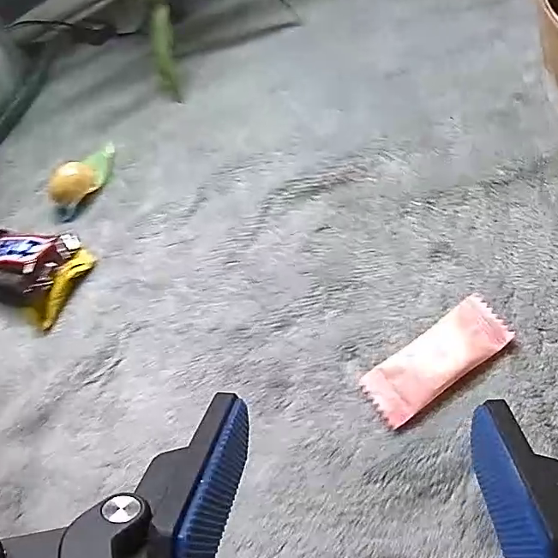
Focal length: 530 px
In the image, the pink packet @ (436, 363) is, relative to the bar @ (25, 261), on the right.
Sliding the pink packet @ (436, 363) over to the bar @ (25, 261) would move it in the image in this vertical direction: up.
